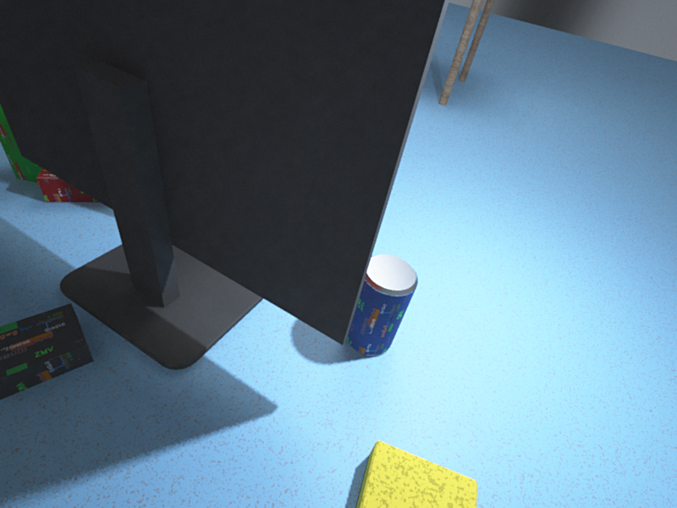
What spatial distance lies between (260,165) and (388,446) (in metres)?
0.289

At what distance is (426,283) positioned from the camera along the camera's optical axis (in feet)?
1.996

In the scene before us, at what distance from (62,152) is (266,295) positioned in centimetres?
31.3

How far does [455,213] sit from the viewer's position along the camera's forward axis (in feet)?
2.569

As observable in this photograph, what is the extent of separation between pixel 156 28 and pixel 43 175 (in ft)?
1.410

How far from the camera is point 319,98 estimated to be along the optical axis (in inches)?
9.77

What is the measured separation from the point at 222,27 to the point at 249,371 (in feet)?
1.134

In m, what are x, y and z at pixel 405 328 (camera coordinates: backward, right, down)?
(-0.531, 0.094, 0.104)

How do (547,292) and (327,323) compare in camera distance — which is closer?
(327,323)

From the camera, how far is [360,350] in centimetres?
48.0

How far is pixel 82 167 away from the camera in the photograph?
45.0 cm

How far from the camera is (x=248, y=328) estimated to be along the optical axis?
48.7cm

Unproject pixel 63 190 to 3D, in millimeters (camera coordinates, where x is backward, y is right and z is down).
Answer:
(-592, -430, -100)

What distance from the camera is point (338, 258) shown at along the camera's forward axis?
1.034ft

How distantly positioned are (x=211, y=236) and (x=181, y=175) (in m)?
0.066

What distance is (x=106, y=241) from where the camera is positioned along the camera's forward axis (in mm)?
558

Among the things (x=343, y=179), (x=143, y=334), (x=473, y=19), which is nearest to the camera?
(x=343, y=179)

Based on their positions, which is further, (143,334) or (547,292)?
(547,292)

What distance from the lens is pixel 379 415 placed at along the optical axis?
16.89 inches

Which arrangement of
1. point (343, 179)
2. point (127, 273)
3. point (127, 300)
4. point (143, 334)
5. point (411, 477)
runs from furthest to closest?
point (127, 273) > point (127, 300) > point (143, 334) > point (411, 477) > point (343, 179)

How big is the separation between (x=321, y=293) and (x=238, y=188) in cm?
12.0

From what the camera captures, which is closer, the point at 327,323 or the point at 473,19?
the point at 327,323

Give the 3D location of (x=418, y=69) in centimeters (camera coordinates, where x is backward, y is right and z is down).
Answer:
(-20.9, 4.4, -10.2)
